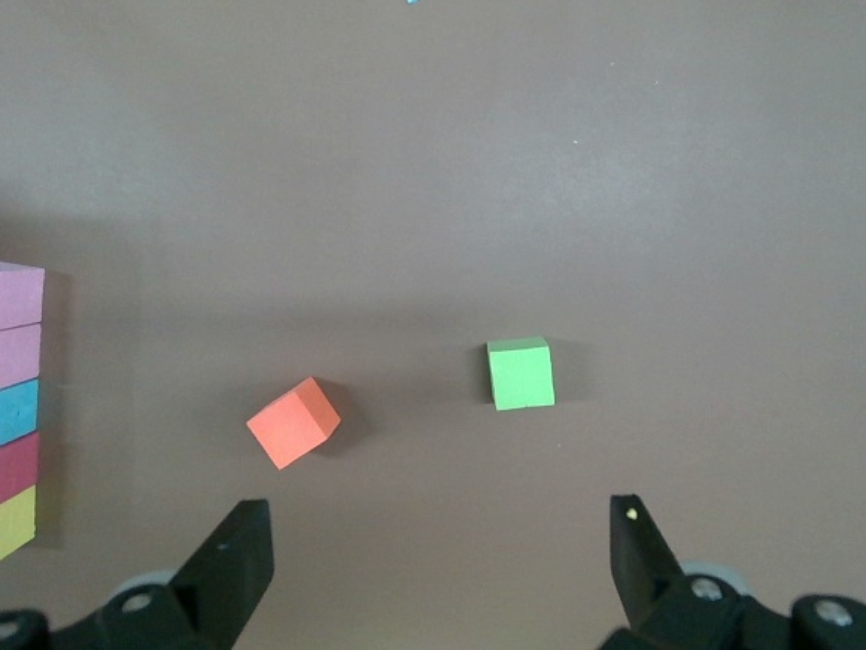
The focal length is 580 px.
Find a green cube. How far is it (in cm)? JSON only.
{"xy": [522, 370], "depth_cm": 56.4}
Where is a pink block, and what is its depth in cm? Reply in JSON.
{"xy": [21, 340], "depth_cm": 59.6}
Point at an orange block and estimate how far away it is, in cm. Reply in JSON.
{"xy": [295, 422], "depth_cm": 57.9}
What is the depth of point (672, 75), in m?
0.59
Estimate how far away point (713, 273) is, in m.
0.61
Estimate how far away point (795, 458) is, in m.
0.63
